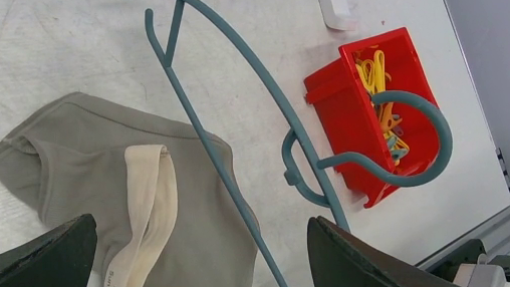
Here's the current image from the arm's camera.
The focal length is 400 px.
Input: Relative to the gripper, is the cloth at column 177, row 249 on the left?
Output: Yes.
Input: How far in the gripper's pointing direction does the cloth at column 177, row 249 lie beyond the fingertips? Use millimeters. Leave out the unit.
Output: 96
